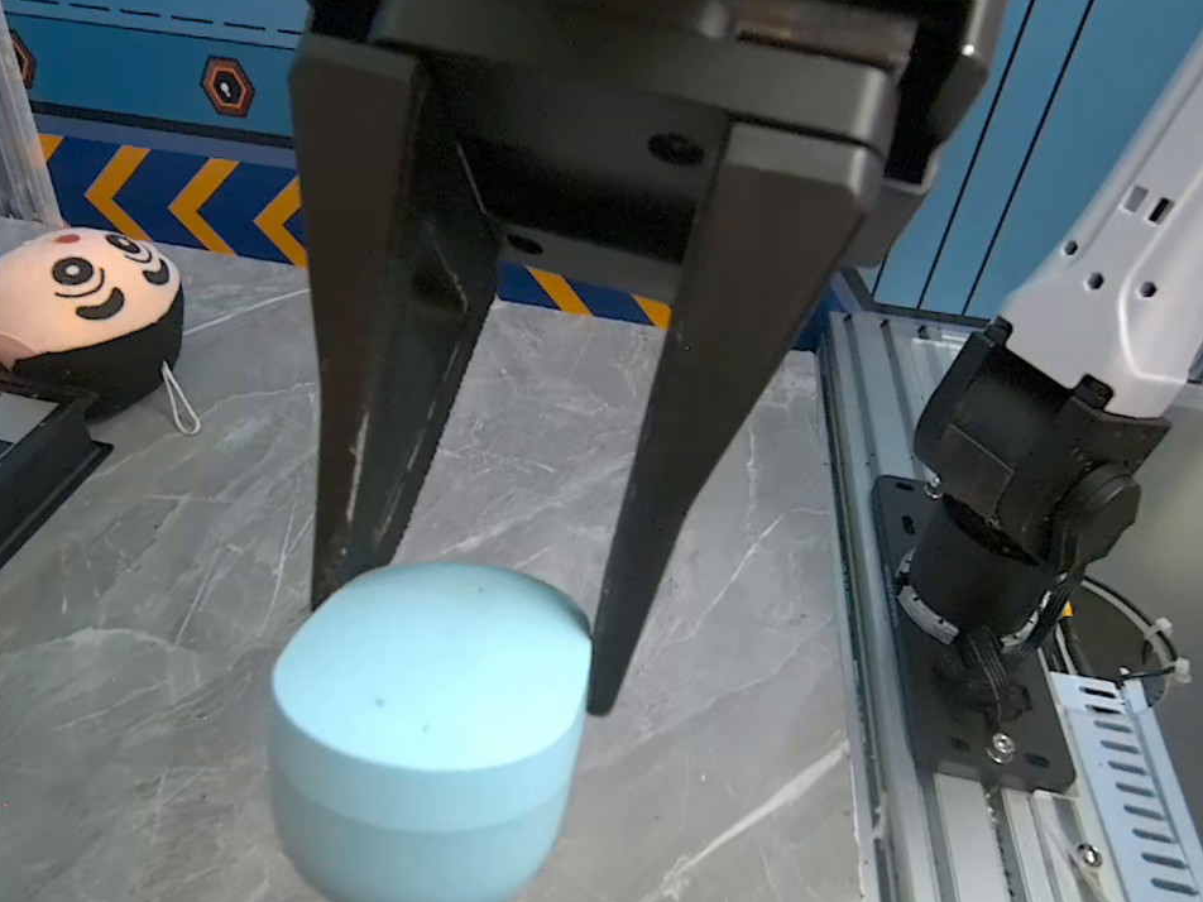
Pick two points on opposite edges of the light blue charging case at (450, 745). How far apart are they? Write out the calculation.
Actual span ≈ 3.5 cm
Edge pixels: (271, 731), (575, 755)
Span in pixels = sqrt((575 - 271)^2 + (755 - 731)^2) = 305 px
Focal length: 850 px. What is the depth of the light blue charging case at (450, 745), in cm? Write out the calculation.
Depth = focal length * actual span / span in pixels = 850 * 3.5 / 305 = 9.8 cm
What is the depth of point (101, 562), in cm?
45.1
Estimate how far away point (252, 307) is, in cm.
64.7
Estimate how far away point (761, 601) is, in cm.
46.2
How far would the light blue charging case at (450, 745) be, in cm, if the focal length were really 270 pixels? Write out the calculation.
Depth = focal length * actual span / span in pixels = 270 * 3.5 / 305 = 3.1 cm
